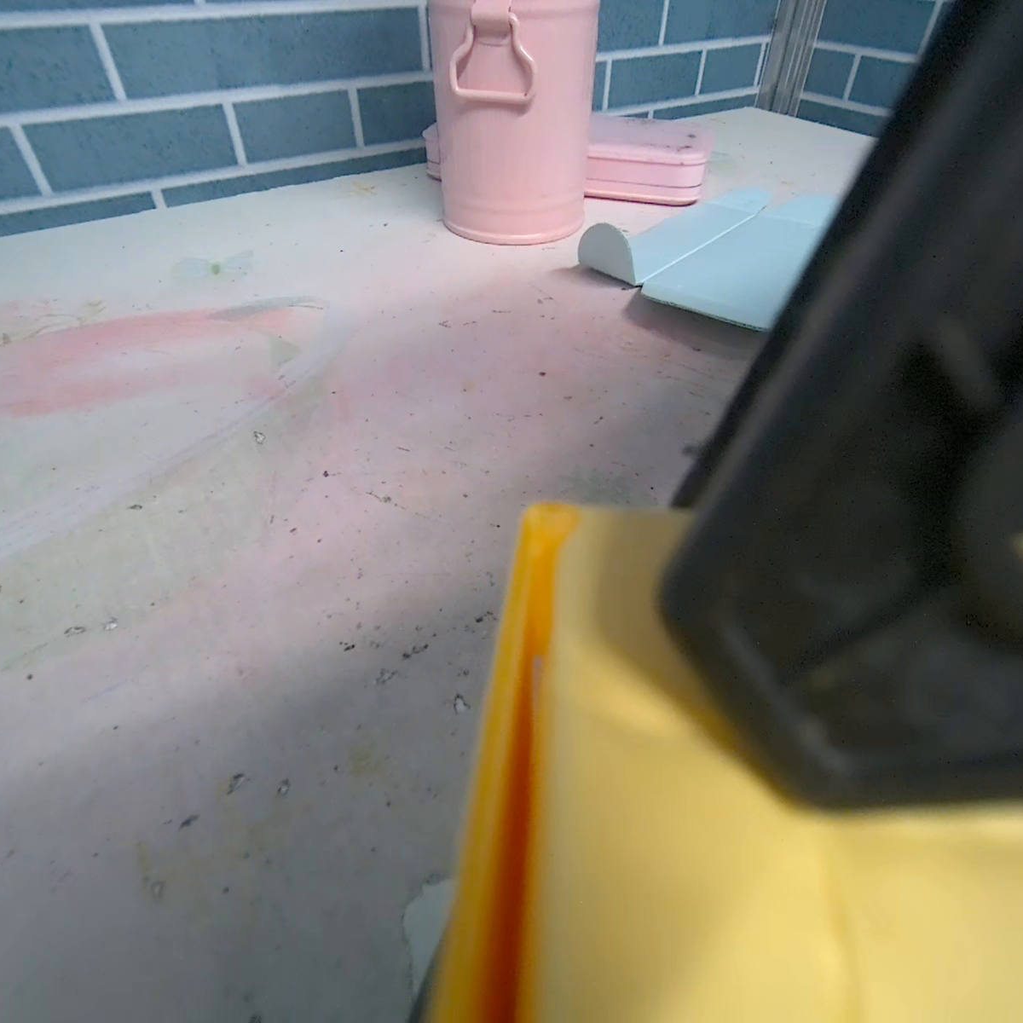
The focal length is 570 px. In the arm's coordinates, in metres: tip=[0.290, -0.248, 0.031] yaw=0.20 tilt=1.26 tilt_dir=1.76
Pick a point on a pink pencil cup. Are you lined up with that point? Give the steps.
Pink pencil cup: pixel (516, 51)
Spot straight below the gripper: (510, 939)
Gap right in the image ≈ 0.001 m
Gap up in the image ≈ 0.337 m
Image right, in the arm's axes = (cos(yaw), sin(yaw)) = (cos(0.20), sin(0.20)) = (0.980, 0.199)
Image up, in the arm's axes = (-sin(yaw), cos(yaw)) = (-0.199, 0.980)
Move = gap right × image right + gap up × image up = 0.001 × (0.980, 0.199) + 0.337 × (-0.199, 0.980) = (-0.066, 0.330) m
Target = tip + move = (0.290, -0.248) + (-0.066, 0.330) = (0.224, 0.082) m
Length of the move = √((-0.066)² + 0.330²) = 0.337 m
Lined up (within 0.02 m)? 0.337 ≥ 0.02, so no
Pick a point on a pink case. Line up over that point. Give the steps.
Pink case: pixel (646, 158)
Spot straight below the gripper: (510, 939)
Gap right in the image ≈ 0.090 m
Gap up in the image ≈ 0.414 m
Image right, in the arm's axes = (cos(yaw), sin(yaw)) = (cos(0.20), sin(0.20)) = (0.980, 0.199)
Image up, in the arm's axes = (-sin(yaw), cos(yaw)) = (-0.199, 0.980)
Move = gap right × image right + gap up × image up = 0.090 × (0.980, 0.199) + 0.414 × (-0.199, 0.980) = (0.006, 0.424) m
Target = tip + move = (0.290, -0.248) + (0.006, 0.424) = (0.296, 0.176) m
Length of the move = √(0.006² + 0.424²) = 0.424 m
Already lined up (within 0.02 m)? 0.424 ≥ 0.02, so no
